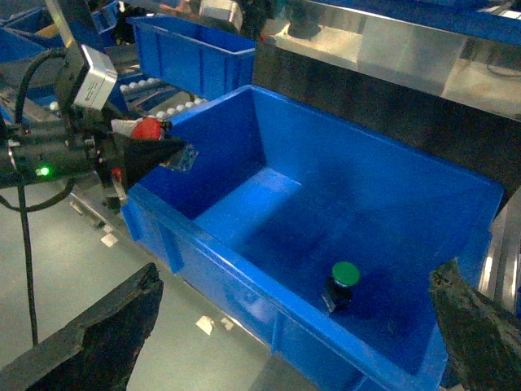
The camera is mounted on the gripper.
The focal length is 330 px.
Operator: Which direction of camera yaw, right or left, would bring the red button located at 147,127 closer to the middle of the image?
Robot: Left.
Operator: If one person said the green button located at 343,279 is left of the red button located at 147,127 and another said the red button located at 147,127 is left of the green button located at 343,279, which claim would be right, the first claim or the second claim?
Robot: The second claim.
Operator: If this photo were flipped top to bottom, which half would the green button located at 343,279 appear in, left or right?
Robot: Right.
